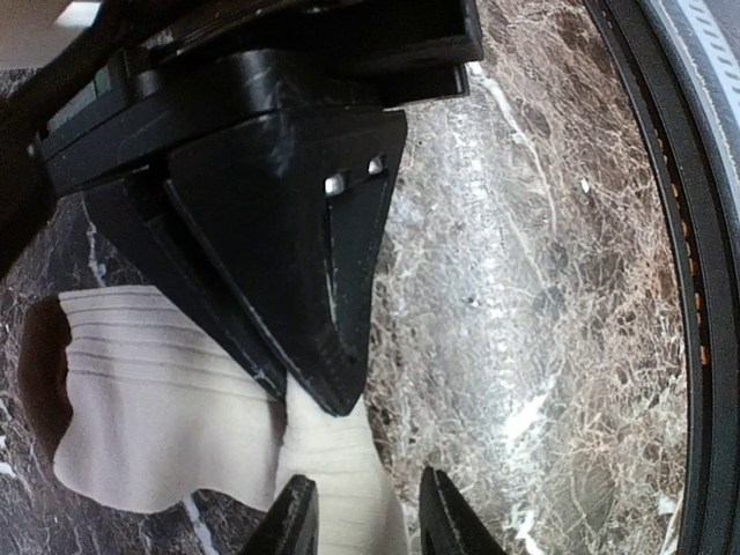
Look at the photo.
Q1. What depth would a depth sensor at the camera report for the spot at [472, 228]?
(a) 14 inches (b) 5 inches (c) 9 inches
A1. (b) 5 inches

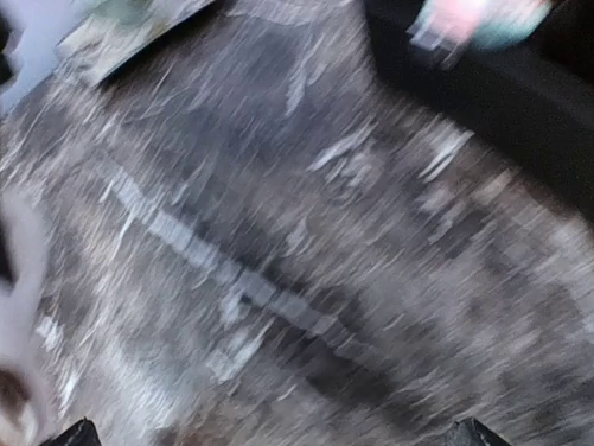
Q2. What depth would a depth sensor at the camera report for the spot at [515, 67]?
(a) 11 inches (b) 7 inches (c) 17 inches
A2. (b) 7 inches

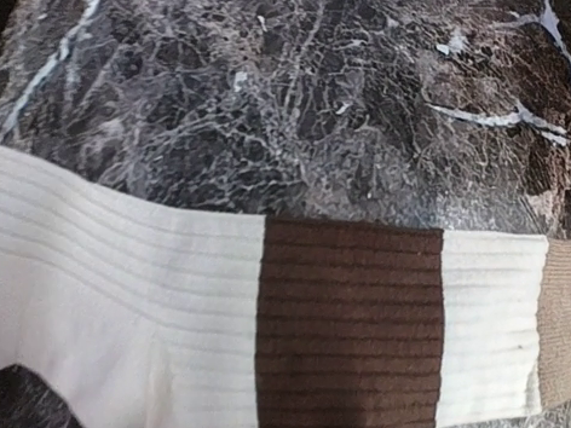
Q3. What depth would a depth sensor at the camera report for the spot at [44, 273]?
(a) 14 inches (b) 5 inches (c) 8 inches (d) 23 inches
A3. (b) 5 inches

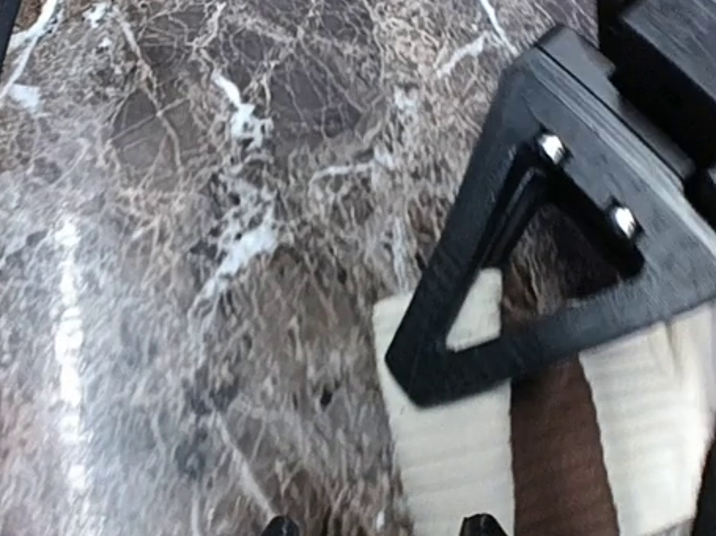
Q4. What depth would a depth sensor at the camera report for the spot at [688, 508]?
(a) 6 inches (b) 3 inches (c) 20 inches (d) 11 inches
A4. (a) 6 inches

